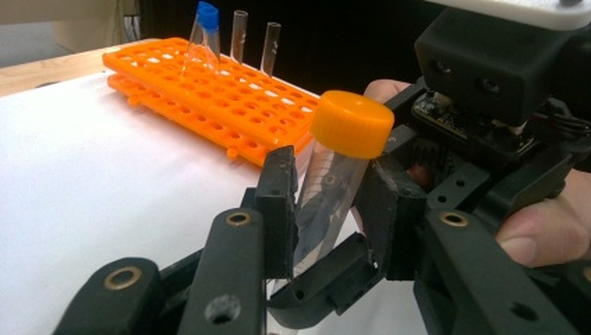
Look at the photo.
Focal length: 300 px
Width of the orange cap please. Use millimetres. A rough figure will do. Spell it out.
nineteen millimetres
